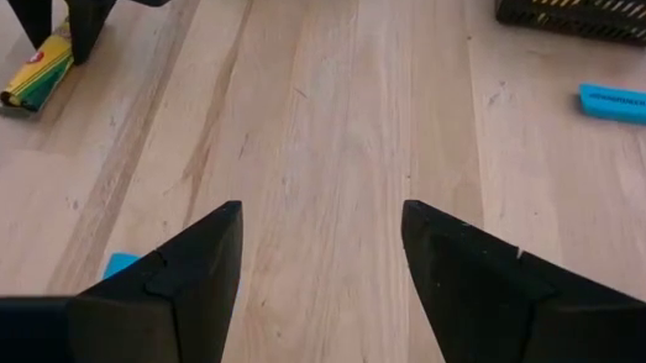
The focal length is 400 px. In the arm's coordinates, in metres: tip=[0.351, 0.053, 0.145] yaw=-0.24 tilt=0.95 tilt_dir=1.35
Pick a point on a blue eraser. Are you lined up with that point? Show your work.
Blue eraser: pixel (609, 103)
Spot straight below the gripper: (309, 320)
Error right in the image ≈ 0.223 m
Error up in the image ≈ 0.145 m
Image right, in the arm's axes = (cos(yaw), sin(yaw)) = (cos(-0.24), sin(-0.24)) = (0.971, -0.238)
Image up, in the arm's axes = (-sin(yaw), cos(yaw)) = (0.238, 0.971)
Move = error right · image right + error up · image up = 0.223 · (0.971, -0.238) + 0.145 · (0.238, 0.971) = (0.251, 0.088) m
Goal = tip + move = (0.351, 0.053) + (0.251, 0.088) = (0.602, 0.141) m
Length of the move = √(0.251² + 0.088²) = 0.266 m
Lined up (within 0.02 m)? 0.266 ≥ 0.02, so no
